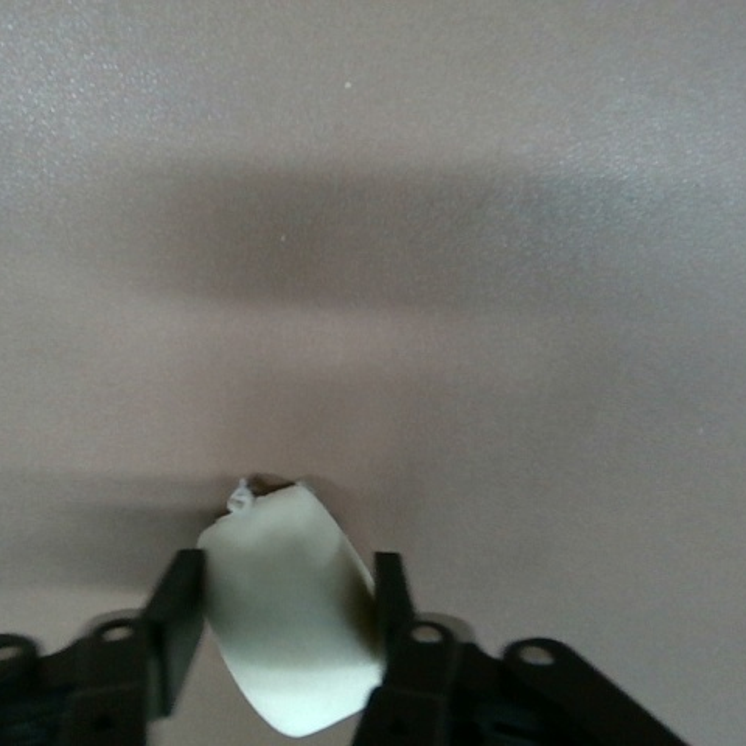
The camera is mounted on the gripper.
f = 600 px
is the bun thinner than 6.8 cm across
yes
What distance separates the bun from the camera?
approx. 13.7 cm
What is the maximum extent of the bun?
approx. 6.0 cm
